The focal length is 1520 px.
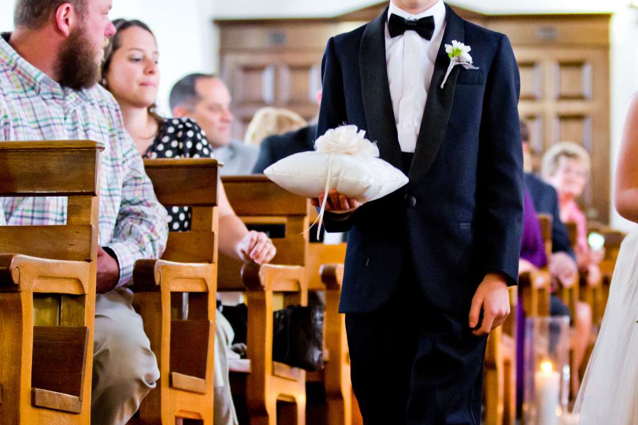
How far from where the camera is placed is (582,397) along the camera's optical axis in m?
3.57

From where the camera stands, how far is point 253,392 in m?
4.27

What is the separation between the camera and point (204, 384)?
3870 millimetres

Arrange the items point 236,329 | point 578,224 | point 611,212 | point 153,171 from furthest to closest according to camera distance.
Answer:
point 611,212 > point 578,224 > point 236,329 > point 153,171

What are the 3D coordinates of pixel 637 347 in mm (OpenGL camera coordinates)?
(726, -307, -3428)

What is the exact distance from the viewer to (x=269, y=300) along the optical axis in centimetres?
433

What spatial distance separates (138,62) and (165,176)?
36.8 inches

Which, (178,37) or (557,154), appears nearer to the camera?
(557,154)

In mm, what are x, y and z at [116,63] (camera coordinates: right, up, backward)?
(-658, 484, -4991)

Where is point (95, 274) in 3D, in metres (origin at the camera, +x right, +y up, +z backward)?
(-0.48, -0.13, -3.28)

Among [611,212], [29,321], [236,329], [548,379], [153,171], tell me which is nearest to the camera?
[29,321]

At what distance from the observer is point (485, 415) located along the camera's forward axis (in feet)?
22.3

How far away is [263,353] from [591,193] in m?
7.90

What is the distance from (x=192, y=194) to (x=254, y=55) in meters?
8.34

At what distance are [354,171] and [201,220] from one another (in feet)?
4.27

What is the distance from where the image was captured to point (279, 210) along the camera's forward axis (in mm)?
4843

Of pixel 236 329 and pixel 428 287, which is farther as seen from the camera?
pixel 236 329

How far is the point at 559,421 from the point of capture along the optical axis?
672 cm

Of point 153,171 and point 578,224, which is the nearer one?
point 153,171

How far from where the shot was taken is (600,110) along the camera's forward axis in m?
11.9

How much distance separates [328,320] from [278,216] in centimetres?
39

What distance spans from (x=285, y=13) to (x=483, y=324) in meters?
9.63

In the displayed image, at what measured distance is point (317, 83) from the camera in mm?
11826
